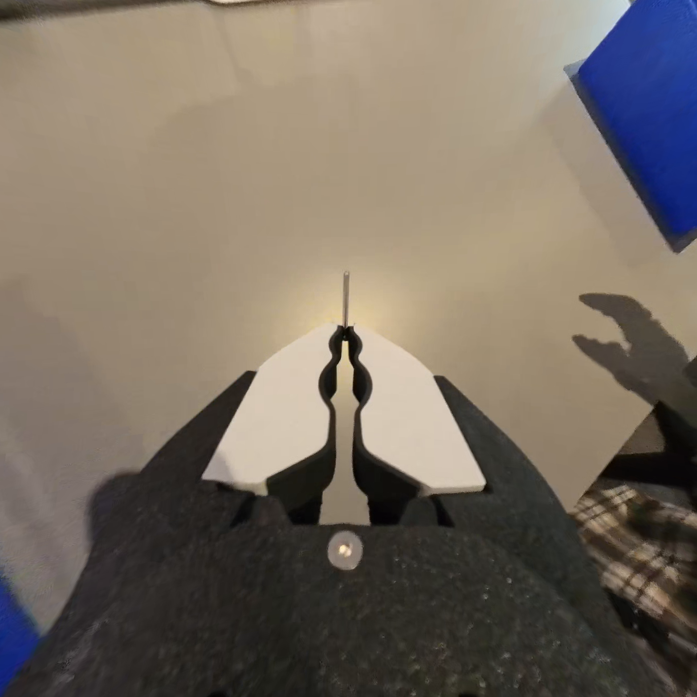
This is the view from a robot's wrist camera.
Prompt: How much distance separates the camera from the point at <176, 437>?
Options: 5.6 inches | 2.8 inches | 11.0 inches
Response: 2.8 inches

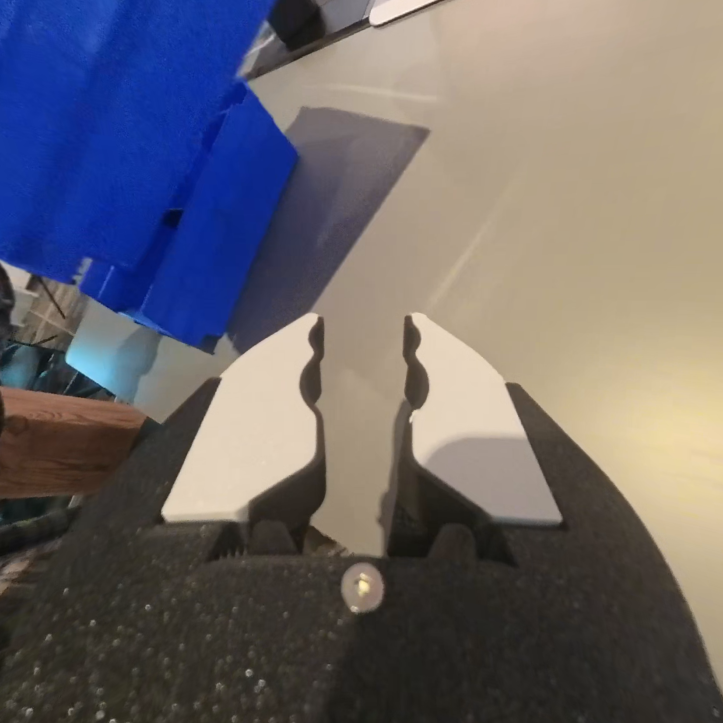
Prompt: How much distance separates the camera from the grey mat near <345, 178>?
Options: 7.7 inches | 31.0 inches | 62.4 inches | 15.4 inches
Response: 15.4 inches

